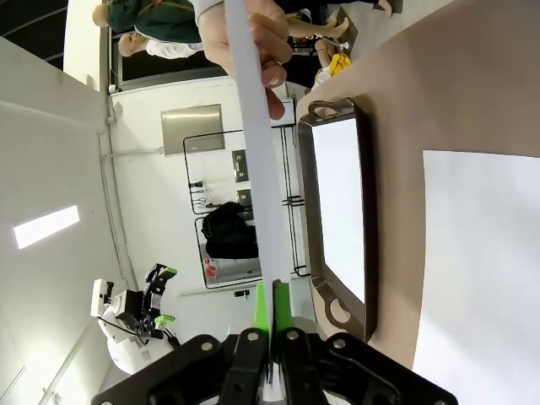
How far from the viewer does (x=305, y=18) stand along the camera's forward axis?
2209mm

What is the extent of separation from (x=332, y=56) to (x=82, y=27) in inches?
143.92

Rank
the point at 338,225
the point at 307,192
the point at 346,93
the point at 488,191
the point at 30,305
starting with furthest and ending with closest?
the point at 30,305
the point at 307,192
the point at 338,225
the point at 346,93
the point at 488,191

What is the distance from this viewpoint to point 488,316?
209mm

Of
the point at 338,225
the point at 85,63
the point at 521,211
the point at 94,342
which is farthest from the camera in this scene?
the point at 85,63

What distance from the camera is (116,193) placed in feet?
12.685

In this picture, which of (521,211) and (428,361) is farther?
(428,361)

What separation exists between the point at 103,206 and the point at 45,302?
1833mm

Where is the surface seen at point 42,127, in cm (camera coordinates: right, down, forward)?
(-212.7, -77.2, 215.9)

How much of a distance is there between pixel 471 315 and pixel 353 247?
27.4 cm

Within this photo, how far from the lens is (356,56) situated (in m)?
1.957

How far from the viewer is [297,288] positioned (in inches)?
177.90

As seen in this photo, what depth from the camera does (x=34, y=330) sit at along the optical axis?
1683mm

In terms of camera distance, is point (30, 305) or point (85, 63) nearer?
point (30, 305)

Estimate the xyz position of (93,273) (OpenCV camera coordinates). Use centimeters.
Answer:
(-203.1, 70.5, 297.6)

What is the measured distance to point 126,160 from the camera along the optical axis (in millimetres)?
3880

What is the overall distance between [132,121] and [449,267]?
4319 mm

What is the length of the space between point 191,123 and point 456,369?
13.515 feet

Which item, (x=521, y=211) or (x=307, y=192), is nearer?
(x=521, y=211)

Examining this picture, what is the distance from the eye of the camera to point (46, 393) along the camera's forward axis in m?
1.511

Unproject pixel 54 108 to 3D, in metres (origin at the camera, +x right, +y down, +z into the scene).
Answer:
(-2.140, -1.009, 2.310)

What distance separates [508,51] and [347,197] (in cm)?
36.0

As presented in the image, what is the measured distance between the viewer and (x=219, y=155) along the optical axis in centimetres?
405.9
